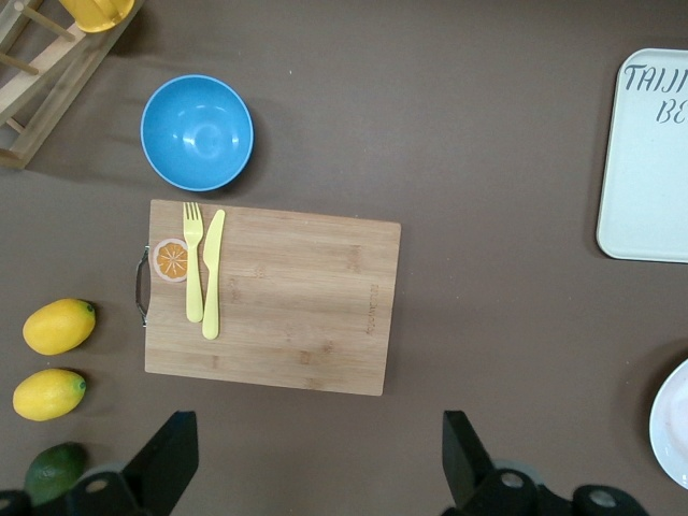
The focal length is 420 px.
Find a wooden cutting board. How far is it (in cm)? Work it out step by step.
Position in the image: (306, 278)
Edge pixels: (151, 286), (392, 309)
Size in the image = √((392 - 151)² + (309 - 286)²) = 242 px
True size ≈ 32.4 cm
Depth = focal length × true size / size in the image = 420 × 32.4 / 242 = 56.2 cm
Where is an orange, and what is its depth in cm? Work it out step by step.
Position in the image: (170, 255)
Edge pixels: (169, 239), (169, 281)
Size in the image = 281 - 239 = 42 px
True size ≈ 5.6 cm
Depth = focal length × true size / size in the image = 420 × 5.6 / 42 = 56.0 cm
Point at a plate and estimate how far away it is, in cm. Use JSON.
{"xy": [670, 407], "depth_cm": 57.0}
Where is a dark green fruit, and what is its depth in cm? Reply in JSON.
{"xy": [58, 467], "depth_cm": 55.0}
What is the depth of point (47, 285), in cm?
56.8
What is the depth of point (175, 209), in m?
0.542
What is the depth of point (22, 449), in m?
0.596
